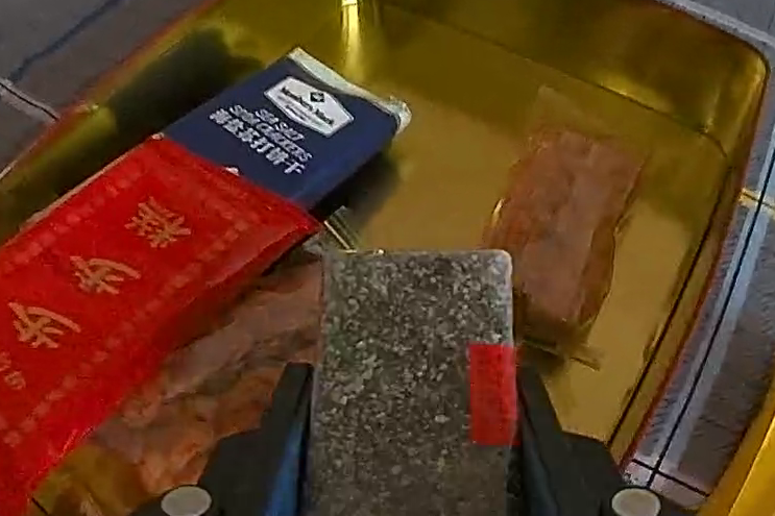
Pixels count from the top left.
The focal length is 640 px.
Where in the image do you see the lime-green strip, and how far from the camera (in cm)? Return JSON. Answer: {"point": null, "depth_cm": null}
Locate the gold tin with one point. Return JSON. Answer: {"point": [640, 23]}
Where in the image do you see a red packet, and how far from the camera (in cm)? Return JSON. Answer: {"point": [88, 315], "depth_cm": 13}
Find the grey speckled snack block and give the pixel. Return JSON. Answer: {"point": [416, 377]}
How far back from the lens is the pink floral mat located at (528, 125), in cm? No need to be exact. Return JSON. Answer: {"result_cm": null}
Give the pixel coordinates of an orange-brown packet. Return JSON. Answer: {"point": [567, 221]}
